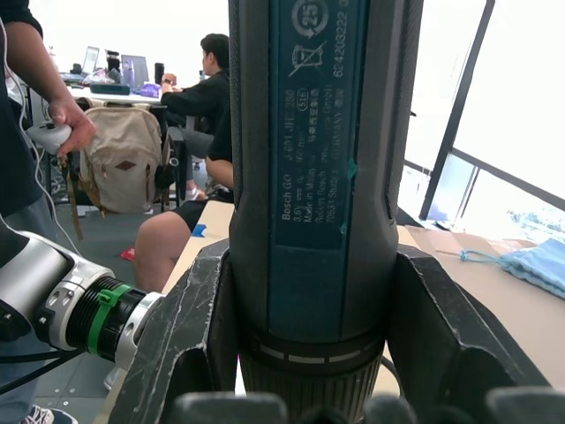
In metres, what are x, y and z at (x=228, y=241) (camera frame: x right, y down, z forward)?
(-0.014, 0.008, 0.087)

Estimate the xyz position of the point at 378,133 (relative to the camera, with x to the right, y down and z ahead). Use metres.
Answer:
(0.016, -0.013, 0.061)

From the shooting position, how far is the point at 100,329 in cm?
24.3

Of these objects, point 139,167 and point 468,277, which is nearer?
point 468,277

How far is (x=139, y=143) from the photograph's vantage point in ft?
3.904

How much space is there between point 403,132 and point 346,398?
60mm

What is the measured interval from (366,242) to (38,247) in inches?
11.13

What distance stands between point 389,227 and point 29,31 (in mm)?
821

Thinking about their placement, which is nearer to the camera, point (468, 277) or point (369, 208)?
point (369, 208)

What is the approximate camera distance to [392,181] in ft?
0.216

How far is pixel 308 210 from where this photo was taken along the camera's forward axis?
0.064 m

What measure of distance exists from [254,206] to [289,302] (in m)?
0.021

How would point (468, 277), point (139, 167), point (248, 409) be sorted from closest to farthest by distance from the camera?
point (248, 409)
point (468, 277)
point (139, 167)

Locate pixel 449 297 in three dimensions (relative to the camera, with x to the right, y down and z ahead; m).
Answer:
(0.030, 0.016, 0.064)

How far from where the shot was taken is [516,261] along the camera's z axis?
57.8 cm

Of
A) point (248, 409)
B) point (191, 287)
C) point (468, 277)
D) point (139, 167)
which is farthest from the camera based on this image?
point (139, 167)

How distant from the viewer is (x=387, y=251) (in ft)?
0.235

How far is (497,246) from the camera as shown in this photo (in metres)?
0.682

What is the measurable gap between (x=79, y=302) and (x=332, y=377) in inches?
9.20

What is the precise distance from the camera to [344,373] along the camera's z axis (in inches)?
3.02

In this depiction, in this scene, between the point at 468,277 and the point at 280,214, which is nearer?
the point at 280,214

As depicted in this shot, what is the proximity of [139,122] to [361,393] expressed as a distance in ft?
4.153

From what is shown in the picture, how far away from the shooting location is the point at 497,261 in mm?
612
